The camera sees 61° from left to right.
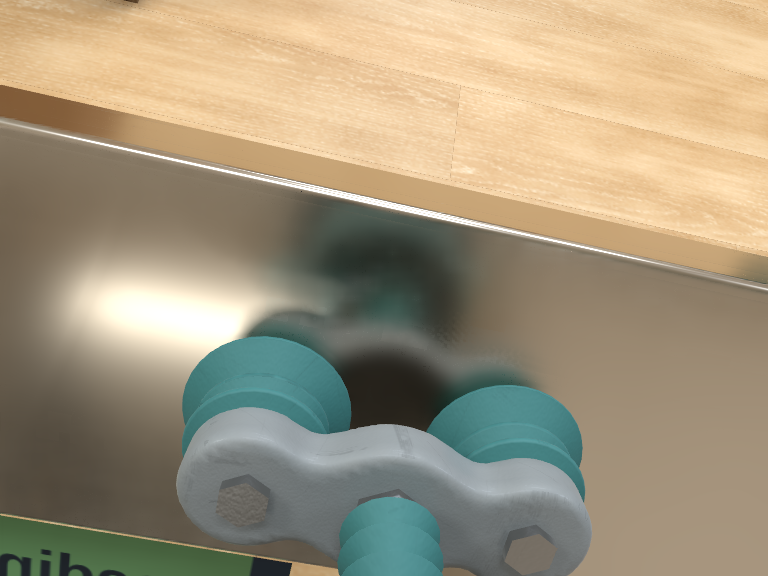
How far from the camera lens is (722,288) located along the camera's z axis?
0.397 ft

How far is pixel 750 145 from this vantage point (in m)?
1.124

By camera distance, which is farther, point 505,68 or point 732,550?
point 505,68

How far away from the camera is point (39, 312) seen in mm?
121

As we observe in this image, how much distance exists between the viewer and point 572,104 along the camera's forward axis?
1091 mm

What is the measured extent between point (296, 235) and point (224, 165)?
0.017 m

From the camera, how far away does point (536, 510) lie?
0.355 ft

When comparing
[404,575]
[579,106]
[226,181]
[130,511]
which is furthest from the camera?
[579,106]

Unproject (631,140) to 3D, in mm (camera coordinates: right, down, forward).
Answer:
(406, -242, 1080)

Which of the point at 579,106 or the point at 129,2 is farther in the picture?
the point at 579,106

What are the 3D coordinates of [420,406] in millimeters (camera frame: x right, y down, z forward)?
(7, 23, 129)

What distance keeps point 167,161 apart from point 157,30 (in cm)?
101.4

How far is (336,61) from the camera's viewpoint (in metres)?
1.040

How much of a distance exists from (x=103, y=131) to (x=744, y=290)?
11.9 cm

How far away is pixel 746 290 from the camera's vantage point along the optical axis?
121 mm

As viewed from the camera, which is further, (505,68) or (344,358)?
(505,68)

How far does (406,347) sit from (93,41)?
102.4 cm

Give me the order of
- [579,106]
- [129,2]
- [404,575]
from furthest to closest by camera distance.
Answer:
1. [579,106]
2. [129,2]
3. [404,575]

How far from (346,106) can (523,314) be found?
930 millimetres

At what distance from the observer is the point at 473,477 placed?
11.0cm

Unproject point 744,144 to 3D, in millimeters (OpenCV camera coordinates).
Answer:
(614, -245, 1122)

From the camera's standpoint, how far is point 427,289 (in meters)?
0.120

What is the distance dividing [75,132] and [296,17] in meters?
1.045
